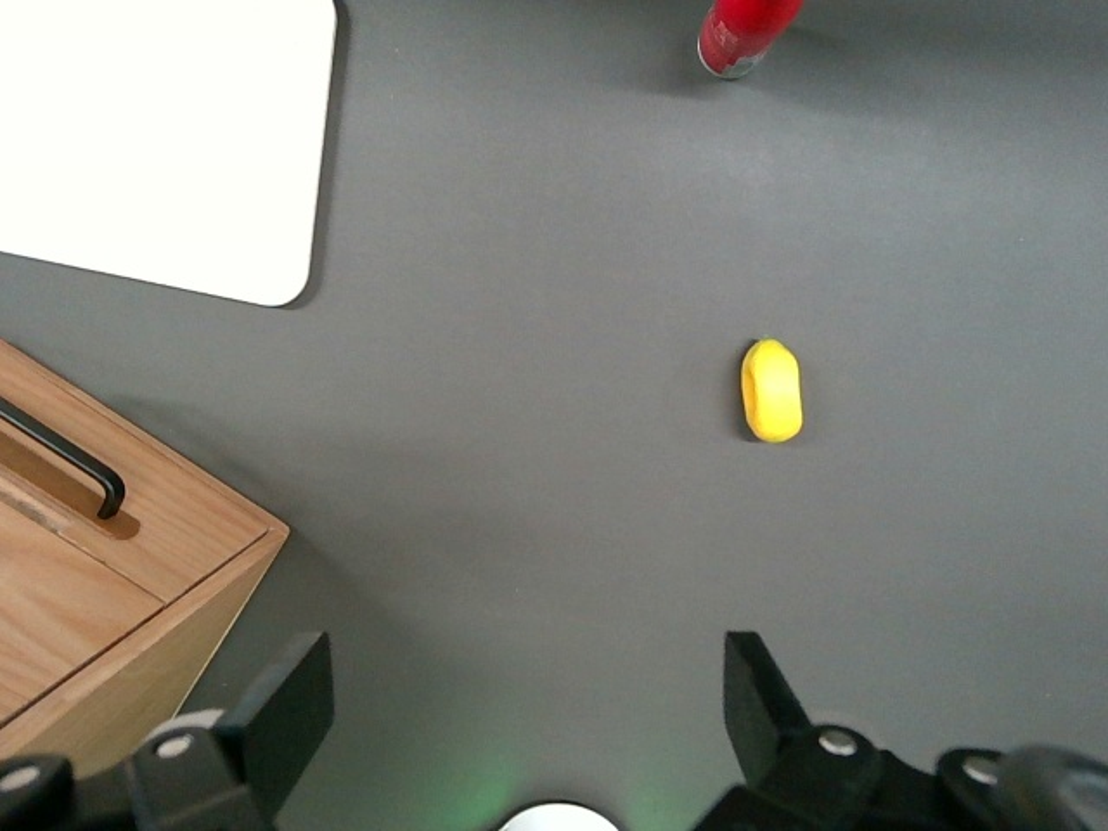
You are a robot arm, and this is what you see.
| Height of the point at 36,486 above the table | 14.2cm |
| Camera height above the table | 57.2cm |
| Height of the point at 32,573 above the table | 20.4cm |
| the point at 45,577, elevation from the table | 20.1cm |
